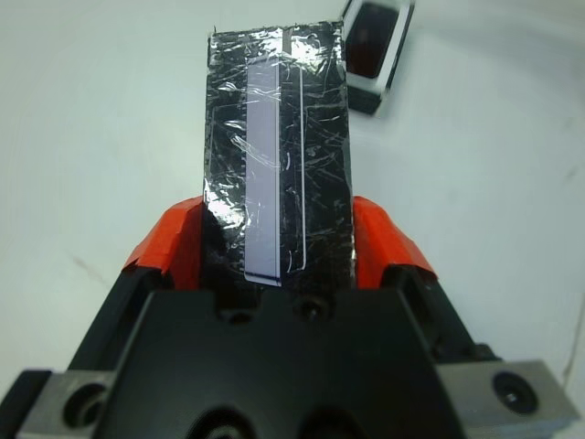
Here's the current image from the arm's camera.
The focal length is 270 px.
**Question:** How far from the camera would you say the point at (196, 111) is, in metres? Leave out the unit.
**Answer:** 0.208

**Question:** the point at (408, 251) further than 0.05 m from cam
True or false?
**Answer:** true

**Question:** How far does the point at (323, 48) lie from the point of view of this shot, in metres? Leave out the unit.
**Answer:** 0.119

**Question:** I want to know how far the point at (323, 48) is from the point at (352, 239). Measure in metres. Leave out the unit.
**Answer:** 0.083

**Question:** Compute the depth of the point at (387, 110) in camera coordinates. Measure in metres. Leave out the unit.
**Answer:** 0.211

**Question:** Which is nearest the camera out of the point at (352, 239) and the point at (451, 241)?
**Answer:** point at (352, 239)

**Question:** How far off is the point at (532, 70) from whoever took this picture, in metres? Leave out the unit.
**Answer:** 0.229

